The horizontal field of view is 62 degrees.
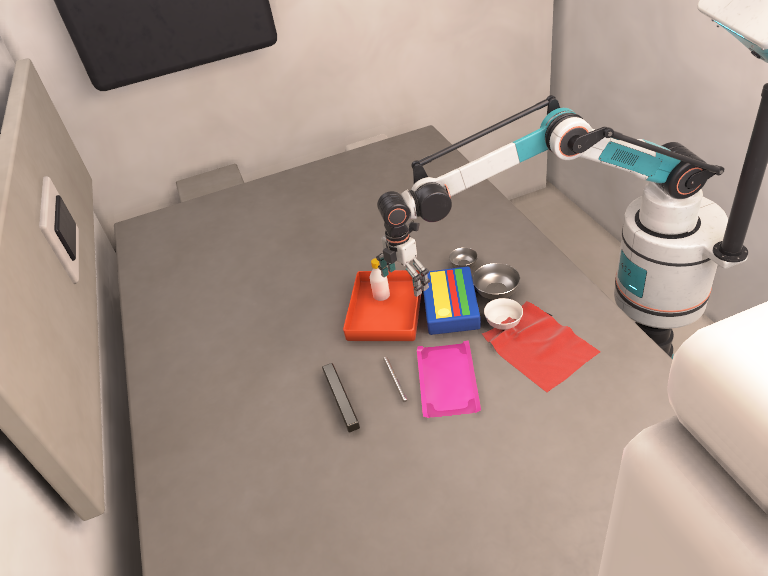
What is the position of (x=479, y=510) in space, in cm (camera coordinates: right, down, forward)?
(22.6, 52.6, 150.1)

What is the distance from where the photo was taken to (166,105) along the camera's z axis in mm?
2818

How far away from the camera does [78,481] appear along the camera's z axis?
1422 millimetres

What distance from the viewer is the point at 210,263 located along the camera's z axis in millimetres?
2372

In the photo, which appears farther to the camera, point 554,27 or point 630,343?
point 554,27

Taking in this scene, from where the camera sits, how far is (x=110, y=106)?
8.978 ft

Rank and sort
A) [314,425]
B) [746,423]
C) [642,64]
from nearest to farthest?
[746,423]
[314,425]
[642,64]

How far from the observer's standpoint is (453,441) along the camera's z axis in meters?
1.652

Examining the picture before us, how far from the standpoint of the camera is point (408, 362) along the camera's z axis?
187.6cm

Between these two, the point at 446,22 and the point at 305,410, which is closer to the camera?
the point at 305,410

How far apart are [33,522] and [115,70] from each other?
6.016 feet

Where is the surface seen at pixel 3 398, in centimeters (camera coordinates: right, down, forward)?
(-73.0, 21.2, 121.7)

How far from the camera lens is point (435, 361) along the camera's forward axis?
1.853m

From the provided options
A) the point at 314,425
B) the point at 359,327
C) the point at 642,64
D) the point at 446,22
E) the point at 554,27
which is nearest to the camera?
the point at 314,425

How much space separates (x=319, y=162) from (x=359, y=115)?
0.500 m

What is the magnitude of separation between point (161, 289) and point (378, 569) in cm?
133.2

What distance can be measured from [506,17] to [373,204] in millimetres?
1360

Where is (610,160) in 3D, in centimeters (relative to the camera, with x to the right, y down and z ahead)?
(59.7, -33.6, 167.2)

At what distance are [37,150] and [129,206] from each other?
3.245 feet

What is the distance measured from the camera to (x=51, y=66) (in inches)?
101.01

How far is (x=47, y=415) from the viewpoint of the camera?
1375mm

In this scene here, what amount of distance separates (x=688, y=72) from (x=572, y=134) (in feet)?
4.415

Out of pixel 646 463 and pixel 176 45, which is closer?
pixel 646 463
